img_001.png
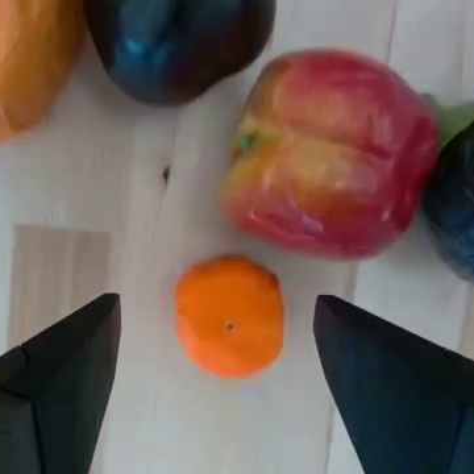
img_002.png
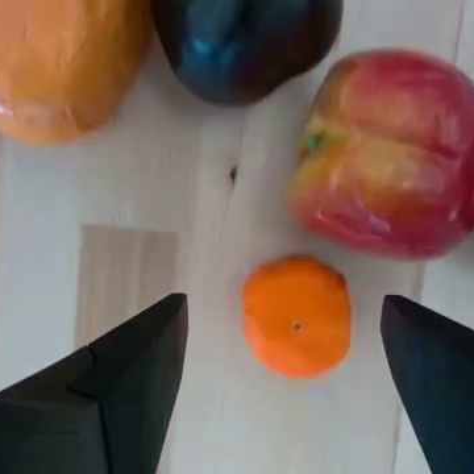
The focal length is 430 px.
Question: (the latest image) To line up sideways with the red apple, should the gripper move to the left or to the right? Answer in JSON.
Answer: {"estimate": "right"}

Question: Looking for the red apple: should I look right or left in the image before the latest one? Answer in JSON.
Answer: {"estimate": "right"}

